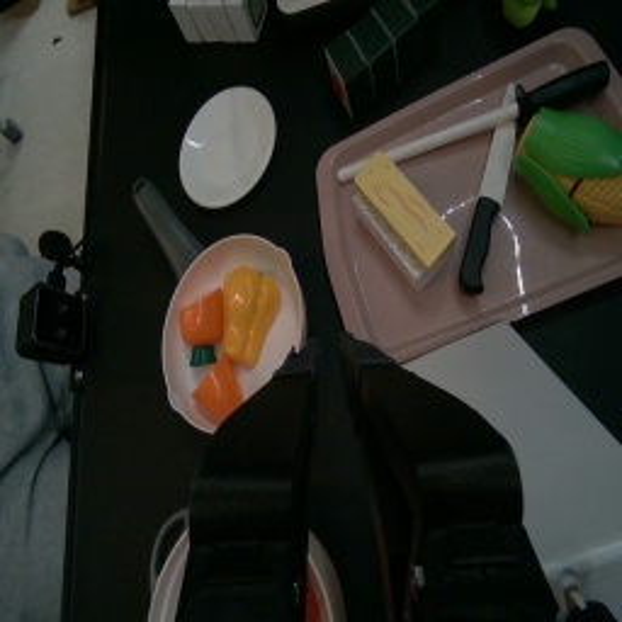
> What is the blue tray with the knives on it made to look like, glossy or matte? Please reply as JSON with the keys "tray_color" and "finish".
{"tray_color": "pink, not blue", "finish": "glossy"}
> Which is nearer in depth, the tray seen at (389, 127) or the point at (351, 487)? Reply in plain English.
Between the tray seen at (389, 127) and the point at (351, 487), the one closer to the camera is the point at (351, 487).
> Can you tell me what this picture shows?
A black gripper hangs over a dark table set with a pan of toy vegetables, a white plate, and a pink tray holding knives, a sponge and a toy corn cob.
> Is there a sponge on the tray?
Yes, a yellow and white sponge is lying on it.
> Distance between the tray seen at (389, 127) and the point seen at (205, 273) please
A rough figure will do. Reply in plain English.
The actual distance between the tray seen at (389, 127) and the point seen at (205, 273) is close to 7 inches.
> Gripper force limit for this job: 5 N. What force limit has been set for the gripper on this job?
5 N
> distance from camera to the point seen at (205, 273)? A rough figure will do. Reply in plain English.
In this image, the depth of the point seen at (205, 273) is roughly 12 inches.
